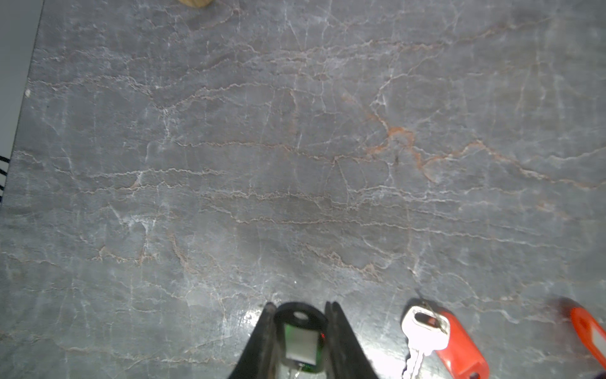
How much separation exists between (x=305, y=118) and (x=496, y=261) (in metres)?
0.145

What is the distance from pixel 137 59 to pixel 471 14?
219 mm

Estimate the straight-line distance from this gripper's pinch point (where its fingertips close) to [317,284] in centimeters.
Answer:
4.5

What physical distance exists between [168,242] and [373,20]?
0.635 ft

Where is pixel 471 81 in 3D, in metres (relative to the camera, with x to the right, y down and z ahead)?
(0.105, -0.063, 0.130)

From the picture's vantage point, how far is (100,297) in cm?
15.1

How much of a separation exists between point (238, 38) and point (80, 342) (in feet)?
0.758

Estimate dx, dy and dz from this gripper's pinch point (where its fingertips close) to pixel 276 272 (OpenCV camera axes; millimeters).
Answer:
(-16, 0, 45)

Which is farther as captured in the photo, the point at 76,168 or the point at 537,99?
the point at 76,168

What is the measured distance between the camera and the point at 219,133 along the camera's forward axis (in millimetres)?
143

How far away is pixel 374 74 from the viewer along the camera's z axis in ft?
0.442

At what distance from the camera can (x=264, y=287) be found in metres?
0.141

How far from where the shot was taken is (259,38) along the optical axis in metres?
0.140

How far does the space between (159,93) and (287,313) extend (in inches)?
6.12

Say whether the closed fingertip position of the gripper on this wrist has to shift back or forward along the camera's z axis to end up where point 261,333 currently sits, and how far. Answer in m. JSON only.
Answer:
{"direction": "back", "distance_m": 0.022}

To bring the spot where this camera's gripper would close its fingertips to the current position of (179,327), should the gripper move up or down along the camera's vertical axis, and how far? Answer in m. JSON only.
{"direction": "down", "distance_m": 0.038}

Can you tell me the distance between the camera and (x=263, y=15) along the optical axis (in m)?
0.140

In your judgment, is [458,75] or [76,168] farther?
[76,168]

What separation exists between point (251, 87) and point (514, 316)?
0.701 ft

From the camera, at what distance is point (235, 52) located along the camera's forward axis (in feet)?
0.463

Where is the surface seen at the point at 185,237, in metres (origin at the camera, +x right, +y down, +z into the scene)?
(-0.079, 0.030, 0.146)

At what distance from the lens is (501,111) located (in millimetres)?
129

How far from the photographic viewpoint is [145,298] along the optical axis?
0.487 ft

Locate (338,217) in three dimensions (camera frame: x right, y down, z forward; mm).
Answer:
(24, 16, 137)
